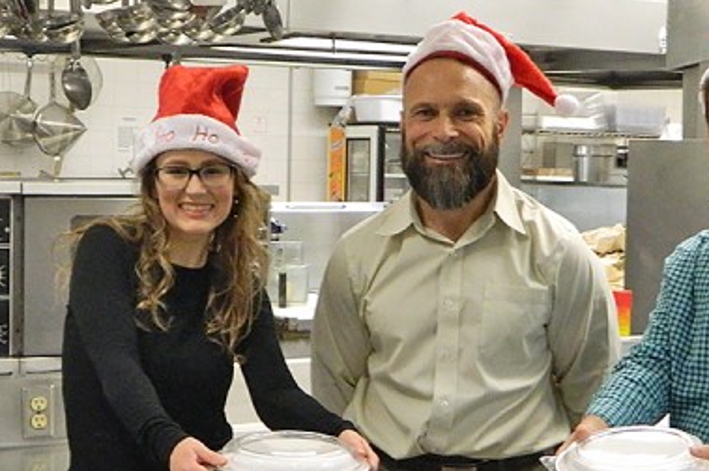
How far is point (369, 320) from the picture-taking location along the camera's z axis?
9.12ft

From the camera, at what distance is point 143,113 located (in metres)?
9.71

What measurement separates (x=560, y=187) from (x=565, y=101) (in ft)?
17.2

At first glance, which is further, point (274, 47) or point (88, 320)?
point (274, 47)

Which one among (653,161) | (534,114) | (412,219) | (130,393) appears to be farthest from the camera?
(534,114)

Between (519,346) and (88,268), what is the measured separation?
79 cm

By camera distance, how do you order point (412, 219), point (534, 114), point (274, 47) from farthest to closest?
point (534, 114), point (274, 47), point (412, 219)

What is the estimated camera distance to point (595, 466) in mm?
2085

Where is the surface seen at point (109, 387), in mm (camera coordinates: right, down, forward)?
(-388, 241, 2361)

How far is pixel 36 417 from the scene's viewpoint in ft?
12.0

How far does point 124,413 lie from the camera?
2338 mm

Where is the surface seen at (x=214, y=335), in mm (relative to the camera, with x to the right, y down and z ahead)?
(-239, 171, 2538)

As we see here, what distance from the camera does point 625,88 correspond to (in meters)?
7.64

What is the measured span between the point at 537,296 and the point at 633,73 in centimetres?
472

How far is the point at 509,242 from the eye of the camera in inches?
109

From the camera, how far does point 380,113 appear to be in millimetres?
8683

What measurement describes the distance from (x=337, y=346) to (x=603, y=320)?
1.66ft

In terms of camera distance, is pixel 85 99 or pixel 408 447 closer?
pixel 408 447

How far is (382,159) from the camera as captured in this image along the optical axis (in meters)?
9.20

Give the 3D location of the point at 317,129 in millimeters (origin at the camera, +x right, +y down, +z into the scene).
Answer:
(-258, -730, 10306)

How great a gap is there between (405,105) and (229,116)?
12.9 inches

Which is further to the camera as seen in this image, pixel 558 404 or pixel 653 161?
pixel 653 161

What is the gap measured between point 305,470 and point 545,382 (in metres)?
0.62
